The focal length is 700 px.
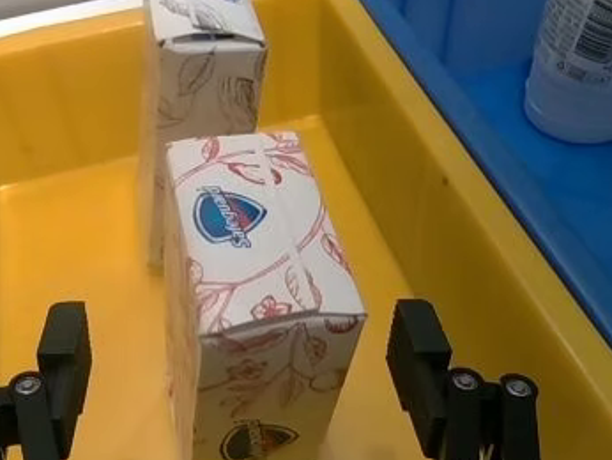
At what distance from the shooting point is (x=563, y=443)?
18.2 cm

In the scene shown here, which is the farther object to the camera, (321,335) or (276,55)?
(276,55)

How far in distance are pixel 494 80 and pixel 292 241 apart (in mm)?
238

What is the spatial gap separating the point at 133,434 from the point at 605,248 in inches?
7.60

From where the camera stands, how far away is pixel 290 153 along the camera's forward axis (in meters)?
0.17

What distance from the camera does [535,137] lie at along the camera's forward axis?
0.33 metres

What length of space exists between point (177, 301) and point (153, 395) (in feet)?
0.28

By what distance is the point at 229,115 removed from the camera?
0.22 metres

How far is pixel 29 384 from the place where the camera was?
0.460 feet

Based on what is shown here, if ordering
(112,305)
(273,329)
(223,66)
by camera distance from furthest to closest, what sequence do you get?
(112,305)
(223,66)
(273,329)

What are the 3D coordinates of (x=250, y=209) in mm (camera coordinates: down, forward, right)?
(-5, 156, -13)

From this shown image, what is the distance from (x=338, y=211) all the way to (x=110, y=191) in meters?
0.10

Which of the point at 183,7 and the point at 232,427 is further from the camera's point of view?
the point at 183,7

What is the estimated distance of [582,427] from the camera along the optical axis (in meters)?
0.17

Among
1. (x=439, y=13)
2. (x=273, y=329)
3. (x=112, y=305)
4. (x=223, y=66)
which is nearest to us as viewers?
(x=273, y=329)

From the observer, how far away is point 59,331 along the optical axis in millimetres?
153

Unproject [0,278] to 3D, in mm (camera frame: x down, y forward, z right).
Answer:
(20, 271, -125)

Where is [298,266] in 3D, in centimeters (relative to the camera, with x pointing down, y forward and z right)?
(0.8, 14.6, -0.2)

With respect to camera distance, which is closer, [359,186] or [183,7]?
[183,7]

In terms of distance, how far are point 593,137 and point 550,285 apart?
6.18 inches

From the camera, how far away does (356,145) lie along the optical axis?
296 millimetres

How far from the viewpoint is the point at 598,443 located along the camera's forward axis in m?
0.17

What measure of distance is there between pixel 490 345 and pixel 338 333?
8.5 cm
